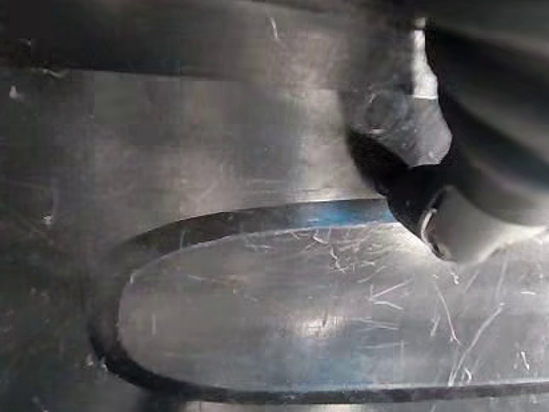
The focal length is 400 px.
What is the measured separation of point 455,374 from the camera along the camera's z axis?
0.143 metres

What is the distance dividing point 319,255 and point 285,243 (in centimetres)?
1.0

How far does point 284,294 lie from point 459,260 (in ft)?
0.162

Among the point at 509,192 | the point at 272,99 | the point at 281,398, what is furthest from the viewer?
the point at 281,398

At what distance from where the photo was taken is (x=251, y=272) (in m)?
0.115

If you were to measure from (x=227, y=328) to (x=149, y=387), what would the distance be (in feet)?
0.090

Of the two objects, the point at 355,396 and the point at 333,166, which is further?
the point at 355,396

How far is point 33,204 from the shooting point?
0.110 metres

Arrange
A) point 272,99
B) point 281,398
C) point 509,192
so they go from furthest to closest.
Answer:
point 281,398
point 272,99
point 509,192

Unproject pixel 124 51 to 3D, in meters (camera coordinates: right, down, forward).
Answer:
(-0.040, -0.043, 0.116)

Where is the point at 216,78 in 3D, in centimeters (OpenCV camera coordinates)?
(-1.6, -3.7, 11.8)

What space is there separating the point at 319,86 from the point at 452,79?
3.5 cm

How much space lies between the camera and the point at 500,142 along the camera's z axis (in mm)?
64

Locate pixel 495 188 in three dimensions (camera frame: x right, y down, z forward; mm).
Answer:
(42, -3, 72)

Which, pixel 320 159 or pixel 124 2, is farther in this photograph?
pixel 320 159

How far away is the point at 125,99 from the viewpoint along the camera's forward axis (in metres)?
0.127

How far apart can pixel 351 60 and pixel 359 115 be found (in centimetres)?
1.5

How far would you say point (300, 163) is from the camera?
0.110 metres

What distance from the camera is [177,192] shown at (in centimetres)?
13.1

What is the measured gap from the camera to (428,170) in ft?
0.385

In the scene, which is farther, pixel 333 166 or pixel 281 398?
pixel 281 398

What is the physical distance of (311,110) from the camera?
10.2 centimetres
